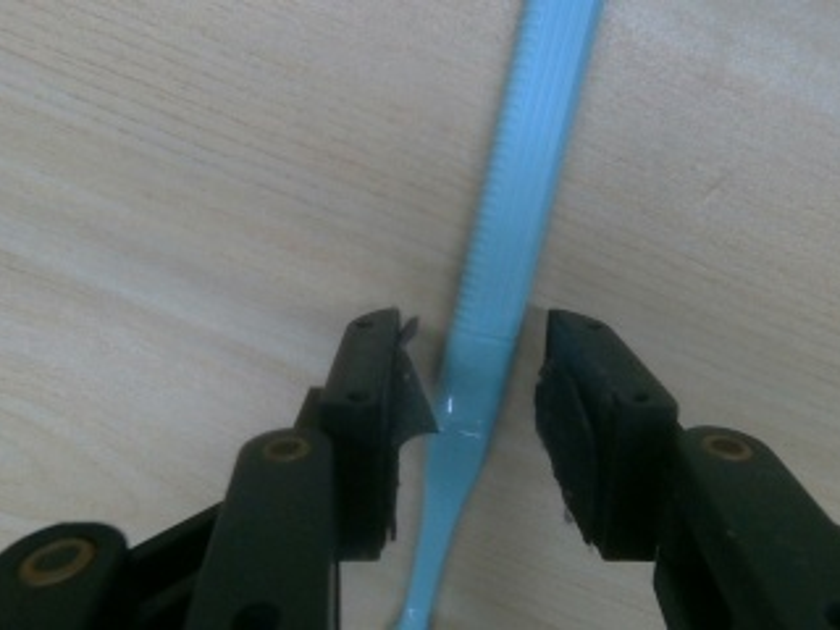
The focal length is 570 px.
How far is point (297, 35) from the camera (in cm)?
10.2
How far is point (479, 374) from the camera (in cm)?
11.4
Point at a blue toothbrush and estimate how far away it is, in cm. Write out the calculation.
Location: (494, 290)
Endpoints: (459, 304), (520, 319)
Apparent span = √((520 - 459)² + (319 - 304)²) = 63 px
Real span ≈ 1.2 cm
Depth = focal length · real span / apparent span = 570 · 1.2 / 63 = 10.9 cm
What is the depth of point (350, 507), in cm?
7.4
